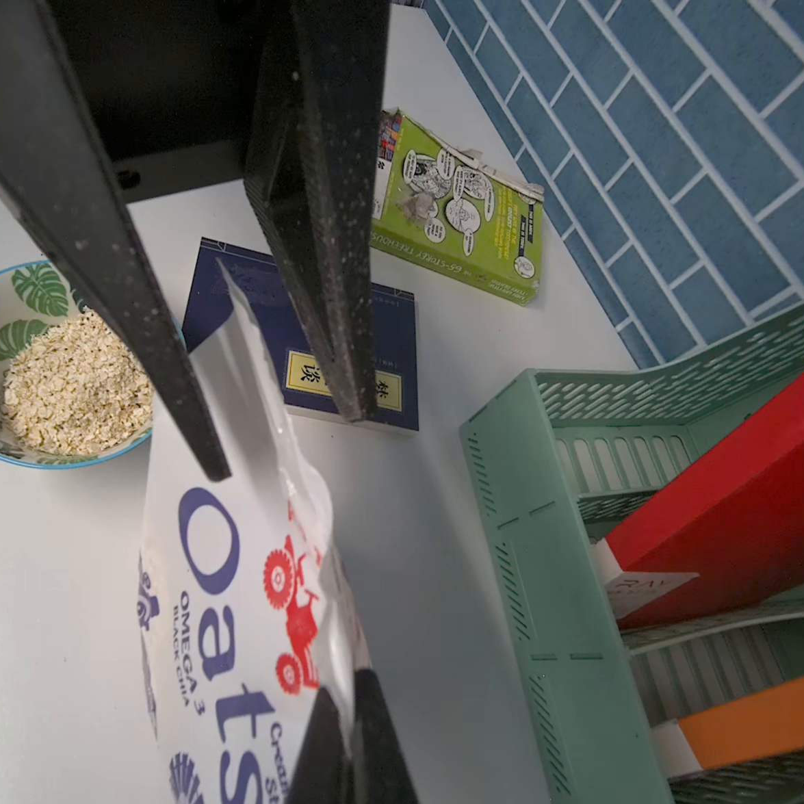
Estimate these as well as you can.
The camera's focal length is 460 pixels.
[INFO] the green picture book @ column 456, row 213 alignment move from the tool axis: right by 111 mm, up by 60 mm
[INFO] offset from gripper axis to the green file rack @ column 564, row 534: right by 133 mm, down by 89 mm
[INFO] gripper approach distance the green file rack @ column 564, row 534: 158 mm
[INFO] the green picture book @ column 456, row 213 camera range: 449 mm
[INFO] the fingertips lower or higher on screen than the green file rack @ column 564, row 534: lower
